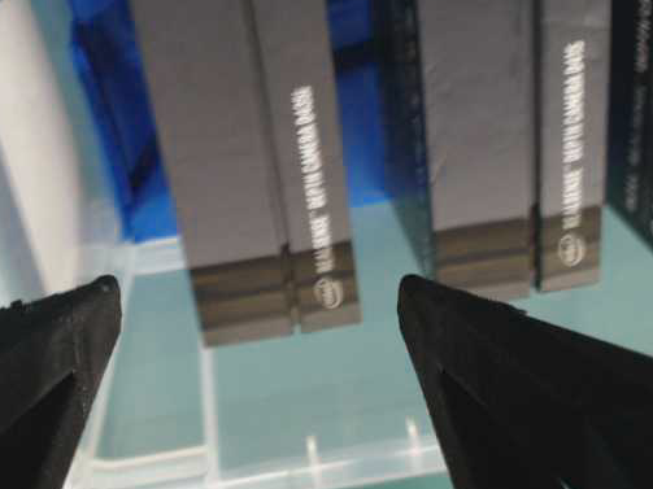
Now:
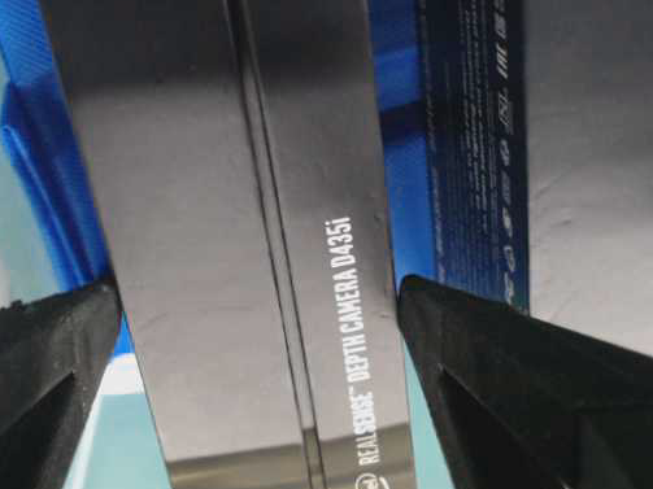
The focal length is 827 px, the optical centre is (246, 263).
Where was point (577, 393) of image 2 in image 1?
on the gripper
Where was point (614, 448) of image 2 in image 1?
on the gripper
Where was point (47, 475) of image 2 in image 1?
on the gripper
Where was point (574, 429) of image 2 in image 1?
on the gripper
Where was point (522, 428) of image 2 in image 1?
on the gripper
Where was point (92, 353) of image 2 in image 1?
on the gripper
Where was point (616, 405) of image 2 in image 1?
on the gripper
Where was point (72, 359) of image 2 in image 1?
on the gripper
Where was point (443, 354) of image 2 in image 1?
on the gripper
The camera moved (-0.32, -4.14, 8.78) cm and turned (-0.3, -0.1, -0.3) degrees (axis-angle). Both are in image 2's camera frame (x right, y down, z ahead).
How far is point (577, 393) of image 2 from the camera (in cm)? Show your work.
Match in image 1: it moves with the camera, so can't triangulate
Estimated depth ≈ 9.8 cm
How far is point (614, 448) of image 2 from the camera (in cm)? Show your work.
Match in image 1: it moves with the camera, so can't triangulate
Estimated depth ≈ 8.8 cm
